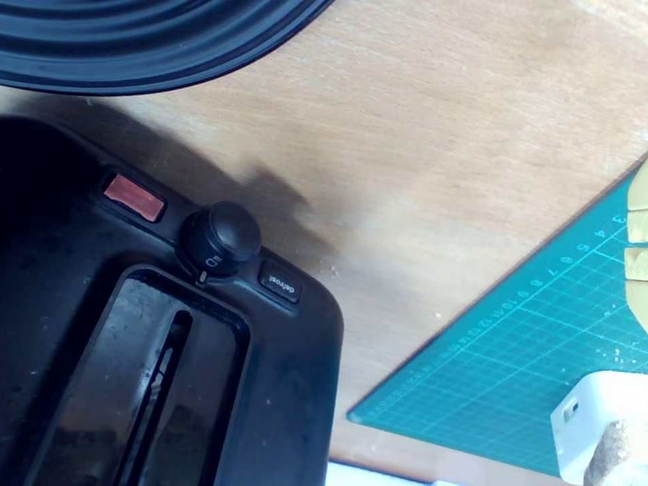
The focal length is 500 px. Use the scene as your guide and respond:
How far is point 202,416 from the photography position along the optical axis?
0.22m

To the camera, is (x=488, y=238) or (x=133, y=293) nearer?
(x=133, y=293)

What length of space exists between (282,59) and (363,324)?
0.751ft

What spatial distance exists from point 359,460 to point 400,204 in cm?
44.7

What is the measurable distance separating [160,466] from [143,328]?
5.6cm

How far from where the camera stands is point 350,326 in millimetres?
413

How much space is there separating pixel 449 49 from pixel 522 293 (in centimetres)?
18.6

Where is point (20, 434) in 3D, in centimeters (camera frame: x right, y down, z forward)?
(-10.2, 6.4, 17.6)

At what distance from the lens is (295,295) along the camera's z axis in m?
0.29

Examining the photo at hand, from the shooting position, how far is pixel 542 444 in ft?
1.73

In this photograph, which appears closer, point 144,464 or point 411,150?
point 144,464

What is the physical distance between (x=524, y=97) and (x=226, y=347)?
7.26 inches

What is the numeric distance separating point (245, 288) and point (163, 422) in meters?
0.08

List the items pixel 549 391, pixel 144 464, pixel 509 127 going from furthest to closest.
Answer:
pixel 549 391, pixel 509 127, pixel 144 464

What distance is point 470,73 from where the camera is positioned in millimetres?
235

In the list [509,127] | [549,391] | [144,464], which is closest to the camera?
[144,464]

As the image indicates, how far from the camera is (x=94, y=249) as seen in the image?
0.729ft

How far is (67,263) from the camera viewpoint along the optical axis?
0.697 ft

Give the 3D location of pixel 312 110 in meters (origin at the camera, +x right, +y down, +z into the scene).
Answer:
(-0.006, -0.068, 0.264)

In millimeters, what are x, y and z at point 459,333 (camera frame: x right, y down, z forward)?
(106, 70, 393)

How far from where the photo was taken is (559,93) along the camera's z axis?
0.23 metres

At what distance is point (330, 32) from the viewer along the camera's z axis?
232mm

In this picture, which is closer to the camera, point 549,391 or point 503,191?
point 503,191
